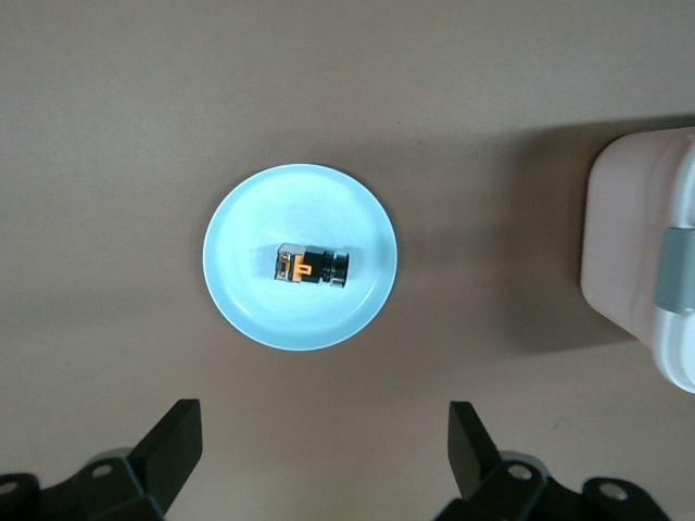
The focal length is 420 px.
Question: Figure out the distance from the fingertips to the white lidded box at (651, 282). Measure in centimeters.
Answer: 32.2 cm

